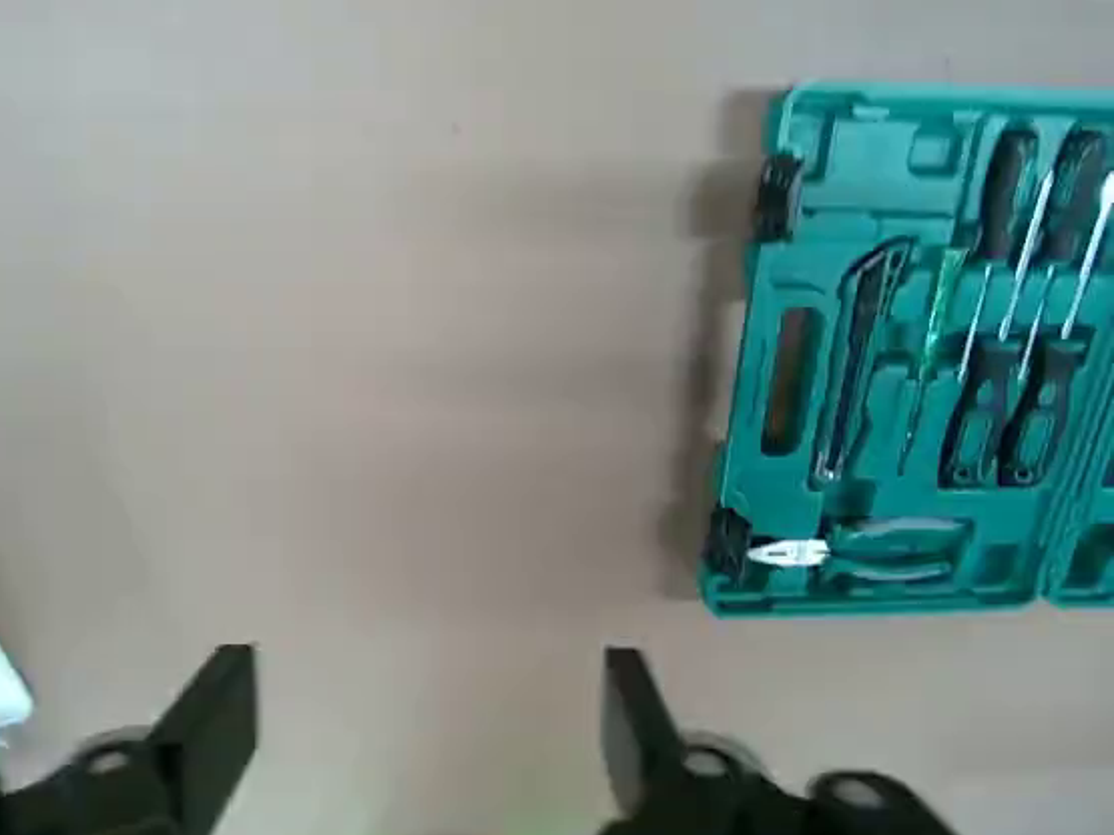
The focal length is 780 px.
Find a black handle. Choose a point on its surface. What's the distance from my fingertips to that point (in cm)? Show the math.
Where the fingertips would meet: pixel (434, 675), depth ~ 15.6 cm
Black handle: pixel (974, 436), depth ~ 52.3 cm
Forward = object depth - fingertip depth = 52.3 - 15.6 = 36.7 cm
Right of the fingertips ~ 34.6 cm
Down from the fingertips ~ -4.1 cm
Straight-line distance = sqrt(forward**2 + right**2 + down**2) = sqrt(36.7**2 + 34.6**2 + (-4.1)**2) = 50.6 cm
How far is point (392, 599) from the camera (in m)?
0.57
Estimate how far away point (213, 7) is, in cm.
42.4
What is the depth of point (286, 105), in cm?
44.4
